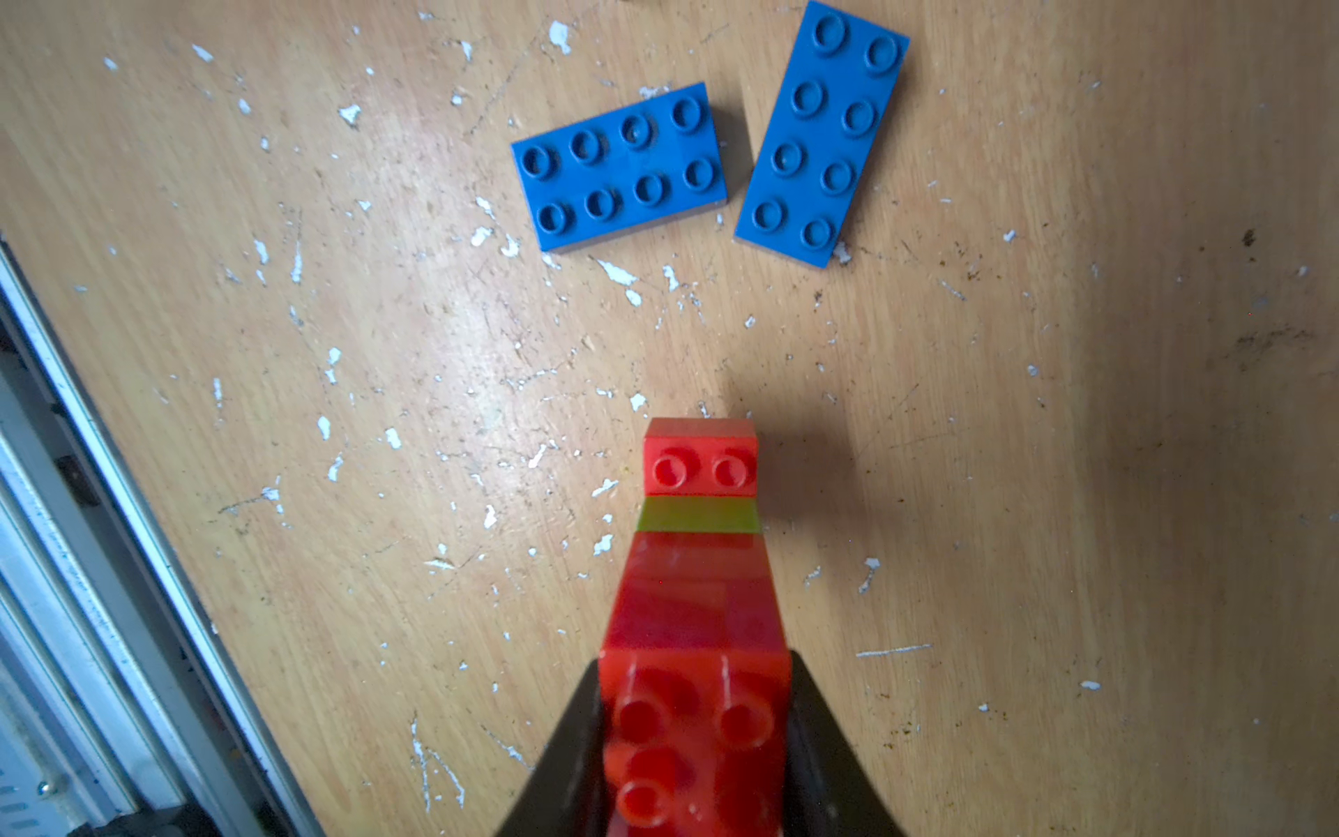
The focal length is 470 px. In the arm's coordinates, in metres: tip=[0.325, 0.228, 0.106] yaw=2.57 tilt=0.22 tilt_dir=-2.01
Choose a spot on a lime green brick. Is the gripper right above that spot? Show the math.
Lime green brick: at (718, 515)
Where the gripper would land: (680, 682)
Error right in the image ≈ 0.009 m
Error up in the image ≈ 0.021 m
Image right, in the arm's axes = (cos(yaw), sin(yaw)) = (cos(2.57), sin(2.57)) = (-0.841, 0.541)
Image up, in the arm's axes = (-sin(yaw), cos(yaw)) = (-0.541, -0.841)
Move = error right × image right + error up × image up = 0.009 × (-0.841, 0.541) + 0.021 × (-0.541, -0.841) = (-0.019, -0.013) m
Goal = tip + move = (0.325, 0.228) + (-0.019, -0.013) = (0.306, 0.215) m
Distance to move = √((-0.019)² + (-0.013)²) = 0.023 m
Lined up (within 0.02 m)? 0.023 ≥ 0.02, so no
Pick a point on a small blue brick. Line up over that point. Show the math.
Small blue brick: at (848, 56)
Where the gripper would land: (680, 682)
Error right in the image ≈ 0.045 m
Error up in the image ≈ 0.133 m
Image right, in the arm's axes = (cos(yaw), sin(yaw)) = (cos(2.57), sin(2.57)) = (-0.841, 0.541)
Image up, in the arm's axes = (-sin(yaw), cos(yaw)) = (-0.541, -0.841)
Move = error right × image right + error up × image up = 0.045 × (-0.841, 0.541) + 0.133 × (-0.541, -0.841) = (-0.110, -0.088) m
Goal = tip + move = (0.325, 0.228) + (-0.110, -0.088) = (0.215, 0.140) m
Distance to move = √((-0.110)² + (-0.088)²) = 0.141 m
Already lined up (within 0.02 m)? 0.141 ≥ 0.02, so no
